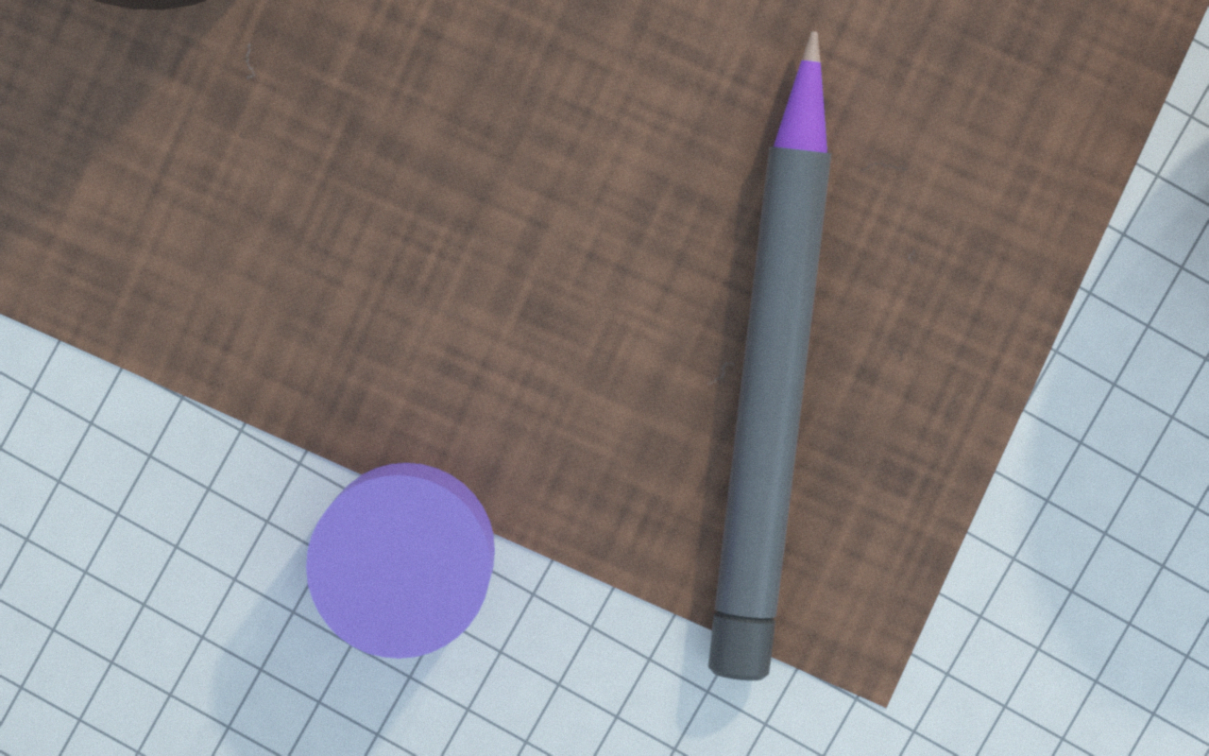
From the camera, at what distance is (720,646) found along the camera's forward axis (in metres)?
0.521

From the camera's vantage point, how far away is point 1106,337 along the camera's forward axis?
52.7 cm

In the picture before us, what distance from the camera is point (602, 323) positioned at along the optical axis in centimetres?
52.6

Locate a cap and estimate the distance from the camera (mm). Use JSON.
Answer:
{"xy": [400, 560], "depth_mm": 507}

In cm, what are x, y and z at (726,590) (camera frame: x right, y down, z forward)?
(2.1, 3.6, 52.0)

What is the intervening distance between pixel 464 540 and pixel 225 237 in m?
0.069

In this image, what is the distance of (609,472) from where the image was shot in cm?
52.8

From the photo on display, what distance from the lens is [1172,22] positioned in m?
0.522

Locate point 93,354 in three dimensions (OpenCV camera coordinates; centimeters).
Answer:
(-8.9, -0.4, 52.6)

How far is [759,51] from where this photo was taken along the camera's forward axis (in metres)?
0.523

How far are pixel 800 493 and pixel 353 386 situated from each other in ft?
0.262

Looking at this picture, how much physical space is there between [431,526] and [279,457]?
0.037 metres

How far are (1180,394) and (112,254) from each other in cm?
18.7

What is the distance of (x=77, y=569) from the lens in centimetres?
52.9

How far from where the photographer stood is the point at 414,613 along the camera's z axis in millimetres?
507
